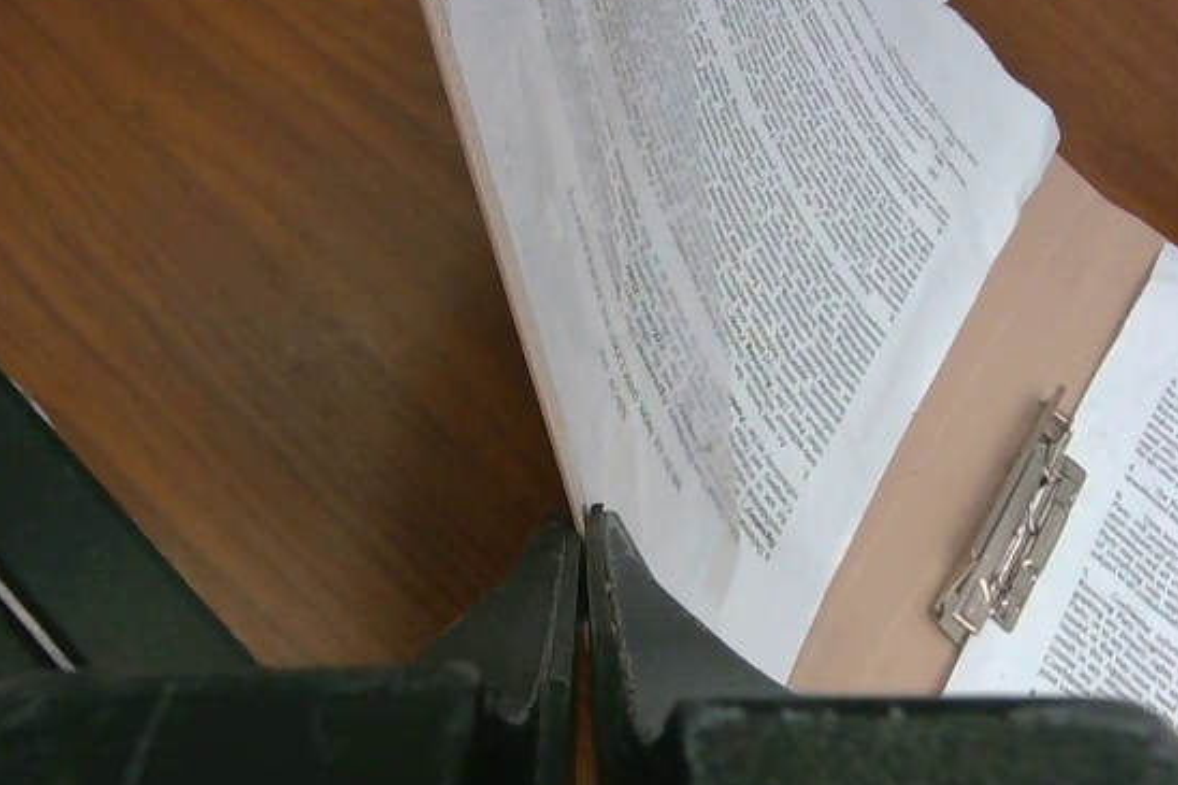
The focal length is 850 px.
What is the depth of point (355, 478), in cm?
24.9
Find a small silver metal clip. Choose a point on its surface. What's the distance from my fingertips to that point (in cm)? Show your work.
Where the fingertips would meet: at (583, 530), depth ≈ 14.9 cm
Small silver metal clip: at (1011, 549), depth ≈ 27.7 cm
Forward = object depth - fingertip depth = 27.7 - 14.9 = 12.8 cm
Right of the fingertips ≈ 14.0 cm
Down from the fingertips ≈ 2.2 cm
Total distance = √(forward² + right² + down²) = √(12.8² + 14.0² + 2.2²) = 19.1 cm
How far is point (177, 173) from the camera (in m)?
0.27
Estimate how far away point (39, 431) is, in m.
0.24
